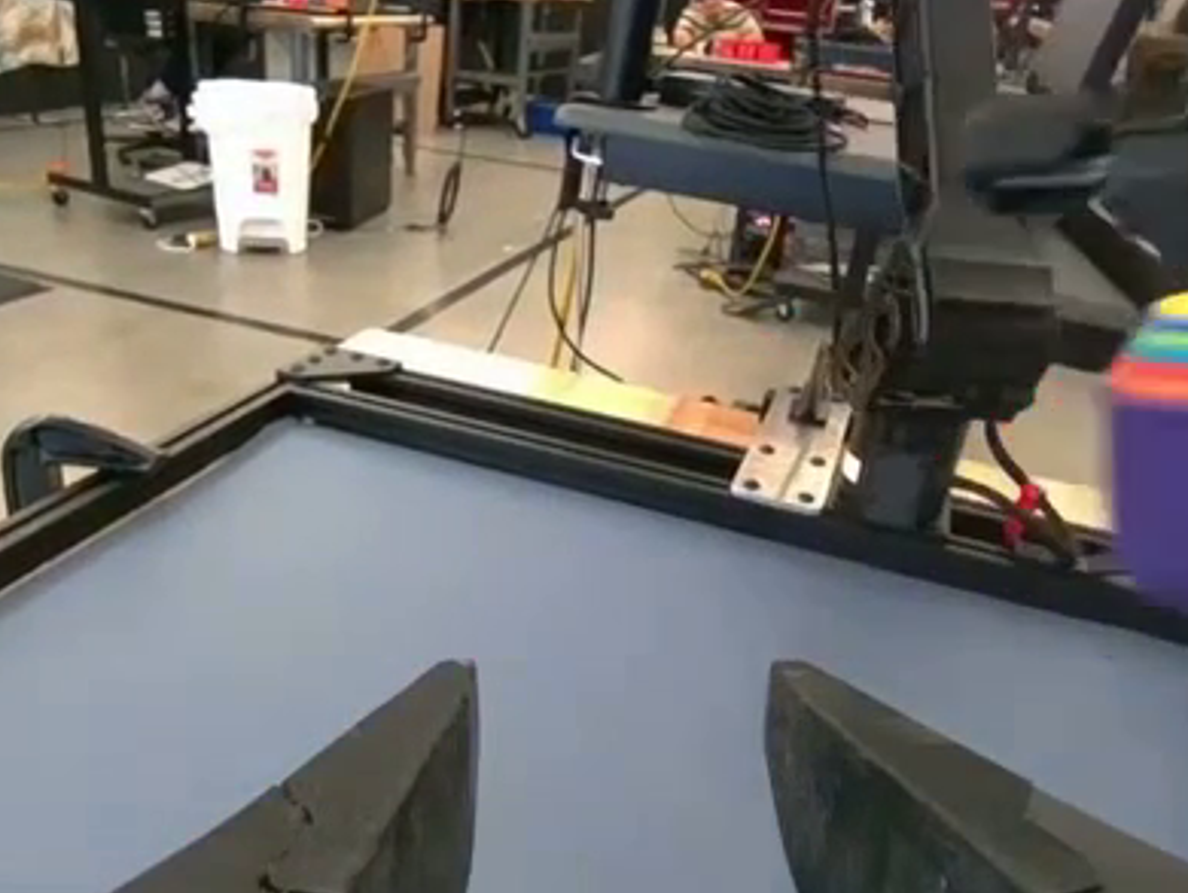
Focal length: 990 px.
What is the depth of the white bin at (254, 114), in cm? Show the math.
Physical span ≈ 55.1 cm
Edges: (254, 83), (254, 236)
Apparent span = 236 − 83 = 153 px
Depth = focal length × physical span / apparent span = 990 × 55.1 / 153 = 356.5 cm
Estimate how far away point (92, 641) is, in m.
0.41
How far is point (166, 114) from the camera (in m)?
4.52
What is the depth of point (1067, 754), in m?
0.40
